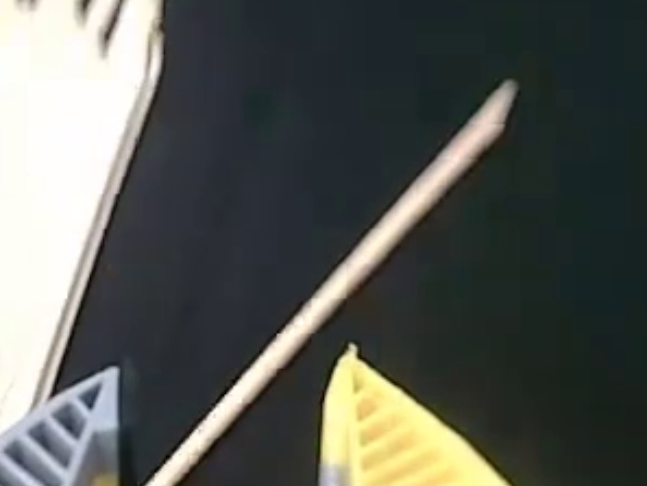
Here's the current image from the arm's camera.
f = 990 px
**distance the single chopstick located at (x=327, y=290) and the point at (x=164, y=40)
A: 57 millimetres
B: 99 millimetres**
B: 99 millimetres

**Work out how far the point at (x=290, y=410) is from the camera's viewpoint.
A: 152 millimetres
B: 85 millimetres
C: 490 millimetres
D: 273 millimetres**
D: 273 millimetres

**Which object, the point at (x=591, y=51) or the single chopstick located at (x=327, y=290), has more distance to the camera?
A: the single chopstick located at (x=327, y=290)
B: the point at (x=591, y=51)**
B: the point at (x=591, y=51)

**Checking: how far is the point at (x=155, y=251) from my camera right now?
A: 82 millimetres
B: 286 millimetres
C: 154 millimetres
D: 44 millimetres**
B: 286 millimetres

**How far is the point at (x=310, y=441) away from the point at (x=290, y=410)? Answer in millimeters. A rough figure will do.**
10 millimetres

**How far off is the point at (x=225, y=399) from whoever took this picture?
A: 158 millimetres
B: 271 millimetres**
B: 271 millimetres

**I need to know which of the point at (x=310, y=441) and the point at (x=164, y=40) is farther from the camera.
A: the point at (x=164, y=40)
B: the point at (x=310, y=441)**
A: the point at (x=164, y=40)

